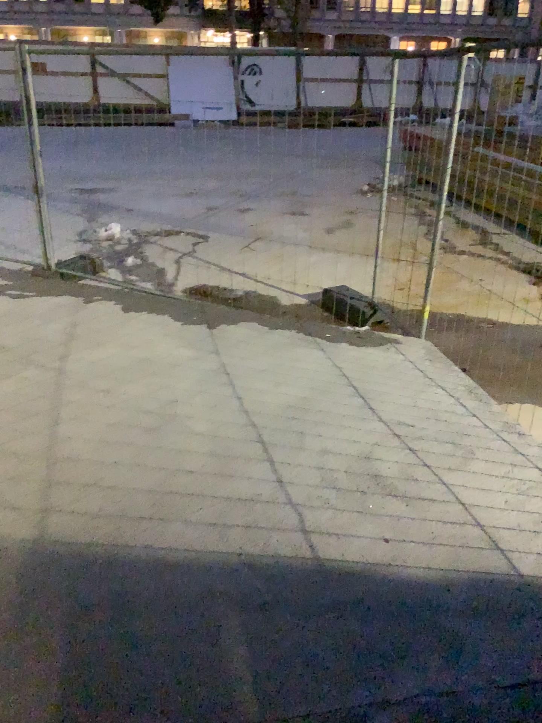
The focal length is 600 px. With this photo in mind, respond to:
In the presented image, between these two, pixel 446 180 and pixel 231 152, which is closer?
pixel 446 180

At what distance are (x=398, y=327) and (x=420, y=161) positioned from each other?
3.61 ft

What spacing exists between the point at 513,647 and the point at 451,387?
1.72 meters

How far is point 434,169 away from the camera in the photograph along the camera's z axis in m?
3.64

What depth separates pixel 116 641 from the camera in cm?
170

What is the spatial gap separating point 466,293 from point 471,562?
6.01ft

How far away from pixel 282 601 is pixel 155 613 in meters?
0.38

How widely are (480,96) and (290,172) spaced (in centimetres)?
127

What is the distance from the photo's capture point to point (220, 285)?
4.68 m

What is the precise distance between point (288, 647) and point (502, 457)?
54.2 inches

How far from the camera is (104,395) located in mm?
3217

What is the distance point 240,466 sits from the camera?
2555 mm

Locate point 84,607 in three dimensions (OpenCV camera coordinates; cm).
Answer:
(-56, 77, 182)

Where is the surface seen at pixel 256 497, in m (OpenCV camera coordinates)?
(-0.05, 0.56, 2.35)

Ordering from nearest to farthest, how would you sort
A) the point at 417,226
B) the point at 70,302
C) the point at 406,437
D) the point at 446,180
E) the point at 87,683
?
1. the point at 87,683
2. the point at 406,437
3. the point at 446,180
4. the point at 417,226
5. the point at 70,302

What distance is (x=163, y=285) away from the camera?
495 centimetres

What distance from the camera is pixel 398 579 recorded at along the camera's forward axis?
1922 millimetres

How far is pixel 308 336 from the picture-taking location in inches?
158

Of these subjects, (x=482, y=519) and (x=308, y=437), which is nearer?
(x=482, y=519)

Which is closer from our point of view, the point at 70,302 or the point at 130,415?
the point at 130,415

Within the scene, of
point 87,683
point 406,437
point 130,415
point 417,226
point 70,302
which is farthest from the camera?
point 70,302

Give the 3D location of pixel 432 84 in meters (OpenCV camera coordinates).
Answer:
(0.91, -1.51, 3.37)

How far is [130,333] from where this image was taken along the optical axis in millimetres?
4113
